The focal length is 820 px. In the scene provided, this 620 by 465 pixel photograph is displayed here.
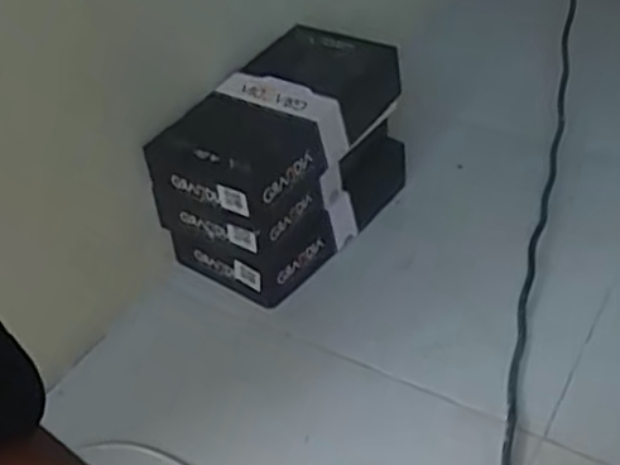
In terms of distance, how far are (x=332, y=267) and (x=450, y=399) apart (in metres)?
0.265

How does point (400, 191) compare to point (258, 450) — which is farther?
point (400, 191)

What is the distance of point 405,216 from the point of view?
110.0cm

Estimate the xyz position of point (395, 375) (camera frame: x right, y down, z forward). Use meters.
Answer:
(0.094, 0.157, 0.900)

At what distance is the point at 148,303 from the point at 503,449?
1.503ft

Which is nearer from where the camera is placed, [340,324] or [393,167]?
[340,324]

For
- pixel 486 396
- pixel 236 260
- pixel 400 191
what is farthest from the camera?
pixel 400 191

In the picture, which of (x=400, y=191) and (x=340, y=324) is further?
(x=400, y=191)

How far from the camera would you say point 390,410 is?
0.866 metres

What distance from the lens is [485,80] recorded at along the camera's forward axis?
1528 mm

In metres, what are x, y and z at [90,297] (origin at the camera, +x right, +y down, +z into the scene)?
(-0.272, 0.080, 1.009)

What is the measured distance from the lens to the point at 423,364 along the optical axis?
91.5 cm

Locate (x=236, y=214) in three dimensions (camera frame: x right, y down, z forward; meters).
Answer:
(-0.079, -0.020, 0.885)

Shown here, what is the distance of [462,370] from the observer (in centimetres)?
89.7

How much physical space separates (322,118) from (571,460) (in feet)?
1.462

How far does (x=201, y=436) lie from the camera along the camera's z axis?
0.894m

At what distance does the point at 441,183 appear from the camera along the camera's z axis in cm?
116.7

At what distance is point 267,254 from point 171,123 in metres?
0.211

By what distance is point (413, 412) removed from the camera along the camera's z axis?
860mm

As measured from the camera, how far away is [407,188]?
44.83 inches

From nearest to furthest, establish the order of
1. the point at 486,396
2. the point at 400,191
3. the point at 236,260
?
the point at 486,396
the point at 236,260
the point at 400,191

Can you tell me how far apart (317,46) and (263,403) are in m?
0.450

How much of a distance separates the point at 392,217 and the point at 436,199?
78 mm
